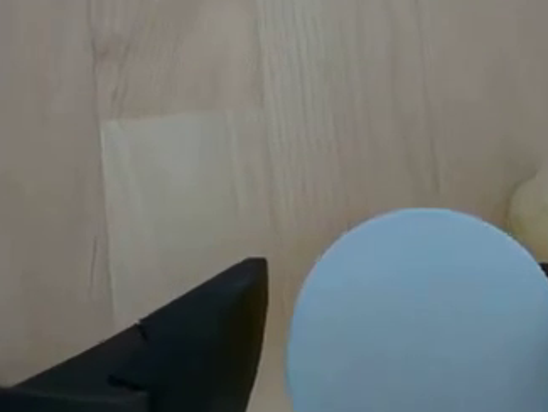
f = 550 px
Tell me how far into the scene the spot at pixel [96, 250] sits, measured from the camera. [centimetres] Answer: 16.0 cm
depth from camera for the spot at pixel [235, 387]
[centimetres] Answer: 8.9 cm
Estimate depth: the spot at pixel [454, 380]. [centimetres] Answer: 7.9 cm
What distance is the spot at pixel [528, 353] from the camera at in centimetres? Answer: 7.8 cm
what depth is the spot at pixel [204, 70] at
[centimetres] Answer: 15.8 cm
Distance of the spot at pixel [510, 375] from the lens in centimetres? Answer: 7.8 cm
